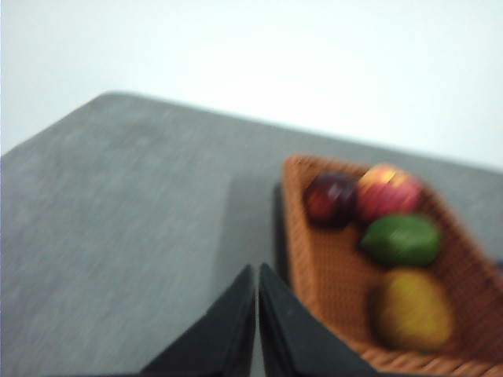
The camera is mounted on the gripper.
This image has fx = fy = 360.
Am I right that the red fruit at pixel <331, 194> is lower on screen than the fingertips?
No

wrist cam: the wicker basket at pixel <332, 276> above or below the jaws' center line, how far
Down: 13.3 cm

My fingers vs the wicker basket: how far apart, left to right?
Right: 7.3 cm

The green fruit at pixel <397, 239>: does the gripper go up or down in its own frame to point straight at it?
Down

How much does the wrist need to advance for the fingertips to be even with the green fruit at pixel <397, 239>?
20.9 cm

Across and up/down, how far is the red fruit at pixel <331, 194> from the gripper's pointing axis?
Right: 8.0 cm; down: 7.2 cm

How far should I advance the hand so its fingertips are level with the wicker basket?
19.4 cm

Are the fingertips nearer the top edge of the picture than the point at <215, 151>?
No

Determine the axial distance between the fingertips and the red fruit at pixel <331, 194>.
26.1 cm

